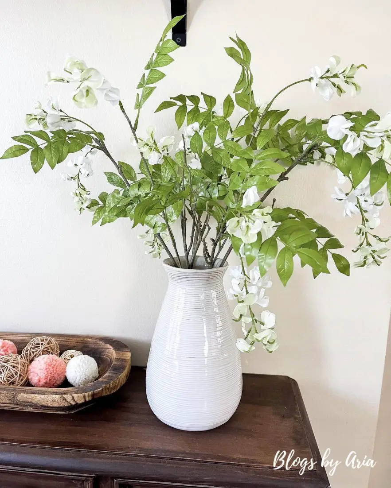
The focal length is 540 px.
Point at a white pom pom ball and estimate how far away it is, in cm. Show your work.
Location: (81, 370)
Edges: (66, 378), (95, 363)
Apparent size = sqrt((95 - 66)**2 + (378 - 363)**2) = 33 px
Actual size ~ 6.1 cm
Distance = focal length * actual size / apparent size = 540 * 6.1 / 33 = 99.8 cm
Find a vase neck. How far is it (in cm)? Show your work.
Location: (195, 273)
Edges: (166, 272), (223, 275)
Apparent size = sqrt((223 - 166)**2 + (275 - 272)**2) = 57 px
Actual size ~ 9.7 cm
Distance = focal length * actual size / apparent size = 540 * 9.7 / 57 = 91.9 cm
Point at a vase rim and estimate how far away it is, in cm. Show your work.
Location: (197, 263)
Edges: (162, 264), (228, 266)
Apparent size = sqrt((228 - 162)**2 + (266 - 264)**2) = 66 px
Actual size ~ 11.5 cm
Distance = focal length * actual size / apparent size = 540 * 11.5 / 66 = 94.1 cm
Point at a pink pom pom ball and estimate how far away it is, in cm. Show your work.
Location: (47, 371)
Edges: (28, 377), (65, 366)
Apparent size = sqrt((65 - 28)**2 + (377 - 366)**2) = 39 px
Actual size ~ 7.1 cm
Distance = focal length * actual size / apparent size = 540 * 7.1 / 39 = 98.3 cm
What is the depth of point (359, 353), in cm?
111.4
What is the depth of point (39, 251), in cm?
113.7
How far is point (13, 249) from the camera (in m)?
1.141
